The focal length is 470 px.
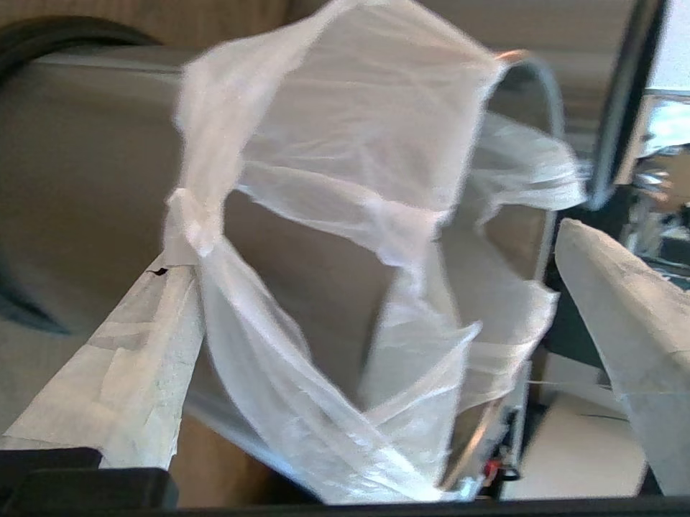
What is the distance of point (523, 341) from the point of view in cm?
27.0

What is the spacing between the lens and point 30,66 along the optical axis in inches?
11.77

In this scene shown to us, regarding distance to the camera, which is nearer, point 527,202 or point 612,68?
point 527,202

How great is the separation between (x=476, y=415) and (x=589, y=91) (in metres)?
0.247

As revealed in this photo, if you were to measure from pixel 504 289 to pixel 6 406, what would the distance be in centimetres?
36.9

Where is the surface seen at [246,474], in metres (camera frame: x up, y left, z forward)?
(-0.285, 0.129, 0.608)

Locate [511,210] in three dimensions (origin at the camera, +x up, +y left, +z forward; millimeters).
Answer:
(28, -97, 273)

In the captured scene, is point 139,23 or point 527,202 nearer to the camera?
point 527,202

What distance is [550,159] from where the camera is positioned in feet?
0.774

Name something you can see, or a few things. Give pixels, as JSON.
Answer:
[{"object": "bag", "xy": [345, 144]}]

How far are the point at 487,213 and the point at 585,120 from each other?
0.146m

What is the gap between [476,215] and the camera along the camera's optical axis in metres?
0.276

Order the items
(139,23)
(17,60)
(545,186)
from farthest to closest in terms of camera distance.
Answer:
1. (139,23)
2. (17,60)
3. (545,186)

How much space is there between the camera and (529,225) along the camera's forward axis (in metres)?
0.271

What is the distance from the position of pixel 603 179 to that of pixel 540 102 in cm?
21.3

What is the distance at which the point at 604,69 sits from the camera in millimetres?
342

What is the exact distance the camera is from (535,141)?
0.763ft

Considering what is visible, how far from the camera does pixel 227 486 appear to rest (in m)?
0.580
